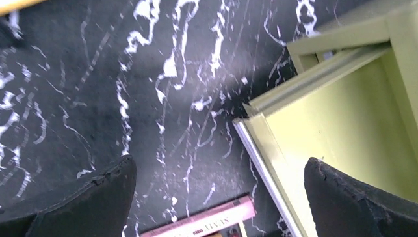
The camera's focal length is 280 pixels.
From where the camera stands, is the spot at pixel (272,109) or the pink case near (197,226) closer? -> spot at pixel (272,109)
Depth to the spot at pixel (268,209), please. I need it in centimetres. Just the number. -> 33.3
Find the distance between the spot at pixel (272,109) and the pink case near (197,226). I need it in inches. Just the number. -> 7.2
